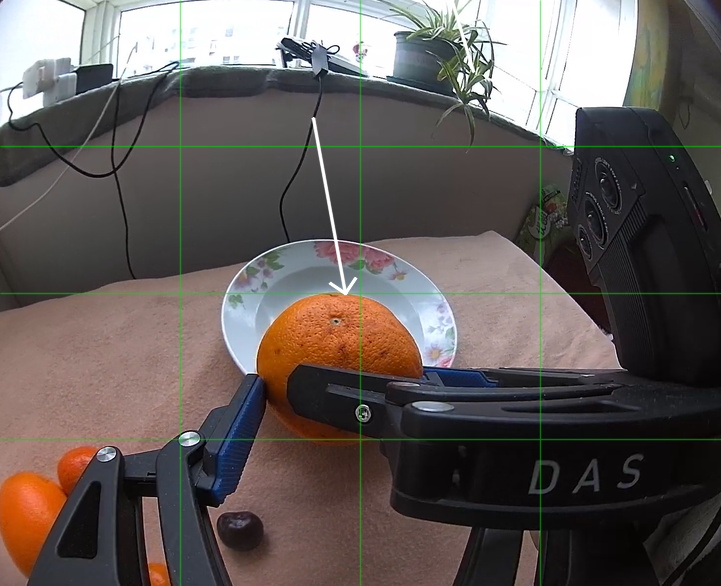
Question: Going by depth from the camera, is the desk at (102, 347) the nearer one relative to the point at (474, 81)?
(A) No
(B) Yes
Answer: B

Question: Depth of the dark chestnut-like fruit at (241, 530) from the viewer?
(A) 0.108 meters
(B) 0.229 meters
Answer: A

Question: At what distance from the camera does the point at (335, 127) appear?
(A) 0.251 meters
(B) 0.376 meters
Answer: B

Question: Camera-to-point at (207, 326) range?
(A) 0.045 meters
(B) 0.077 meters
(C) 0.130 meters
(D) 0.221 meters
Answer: D

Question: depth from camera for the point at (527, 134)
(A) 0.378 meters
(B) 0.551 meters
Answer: B

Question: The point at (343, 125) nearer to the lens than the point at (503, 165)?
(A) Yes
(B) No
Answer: A

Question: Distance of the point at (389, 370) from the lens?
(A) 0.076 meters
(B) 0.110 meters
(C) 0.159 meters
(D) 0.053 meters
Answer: B

